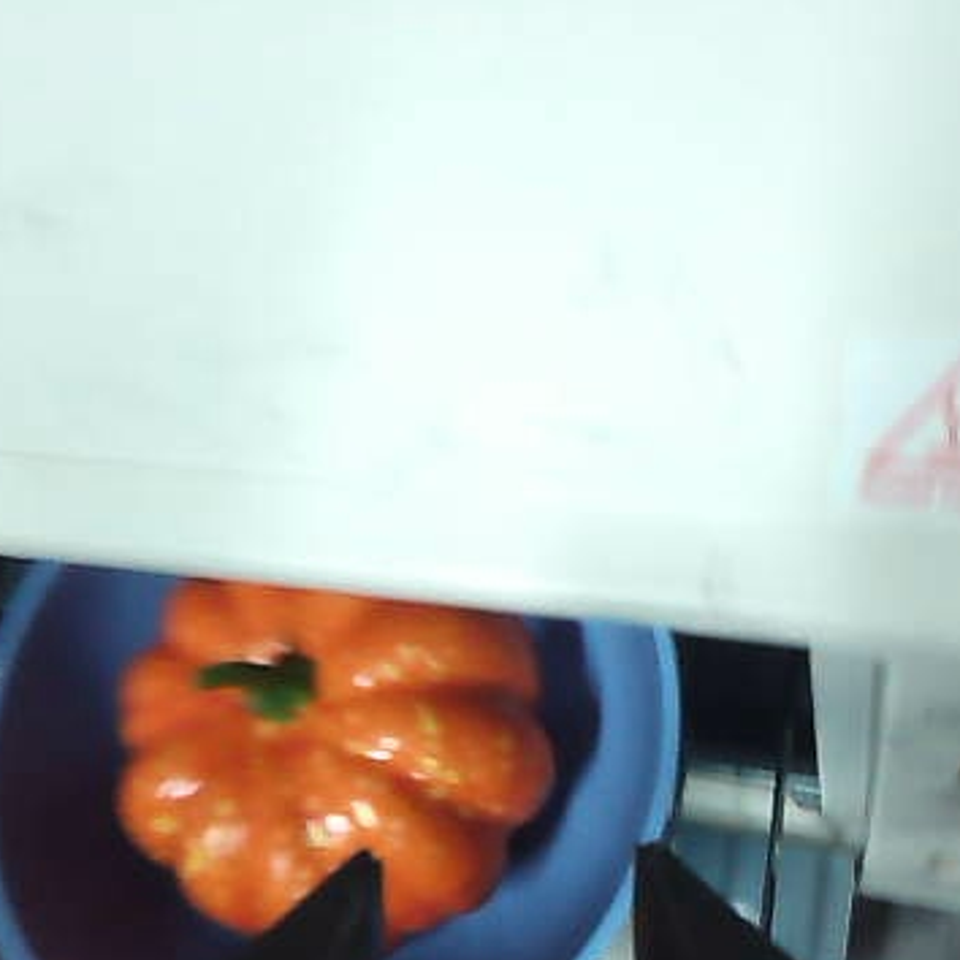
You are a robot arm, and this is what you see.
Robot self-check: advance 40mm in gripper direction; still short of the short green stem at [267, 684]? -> yep
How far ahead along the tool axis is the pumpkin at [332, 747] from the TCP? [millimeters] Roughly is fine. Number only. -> 83
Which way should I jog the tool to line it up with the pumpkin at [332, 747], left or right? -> left
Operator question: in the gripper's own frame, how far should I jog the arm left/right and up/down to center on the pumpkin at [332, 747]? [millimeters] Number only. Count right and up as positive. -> [-30, -29]
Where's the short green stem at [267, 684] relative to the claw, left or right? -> left
